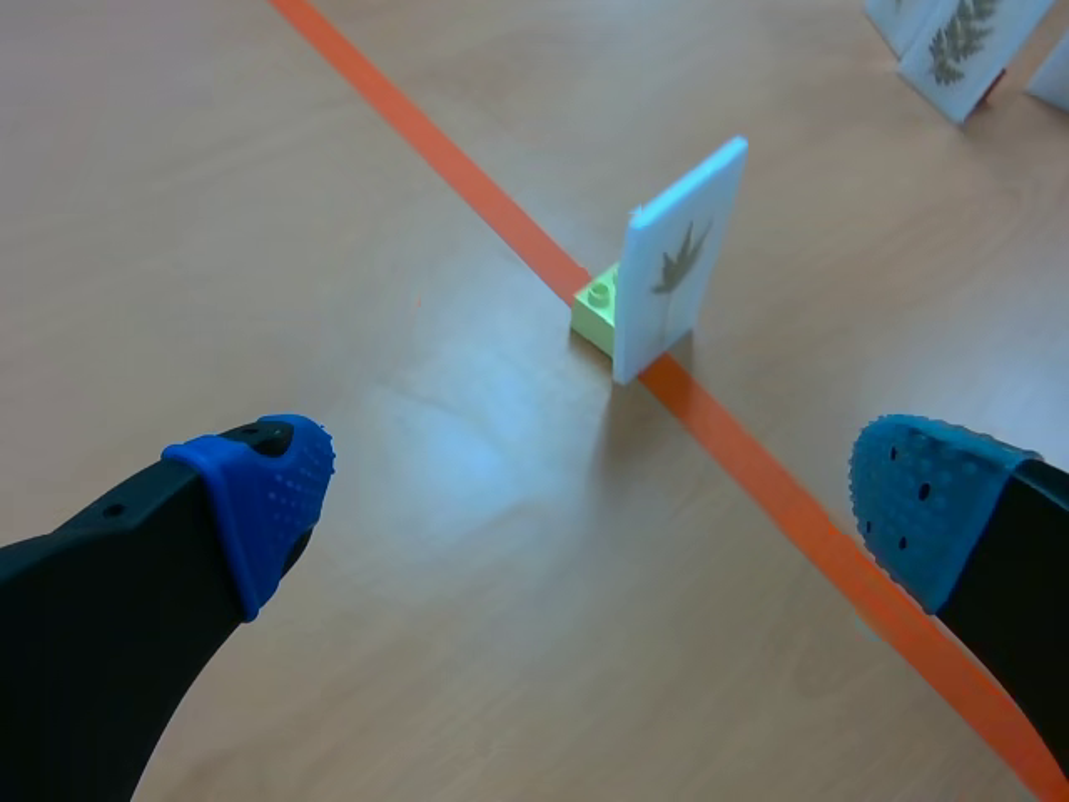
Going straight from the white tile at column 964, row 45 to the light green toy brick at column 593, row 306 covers 27cm.
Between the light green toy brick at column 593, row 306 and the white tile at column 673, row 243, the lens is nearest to the white tile.
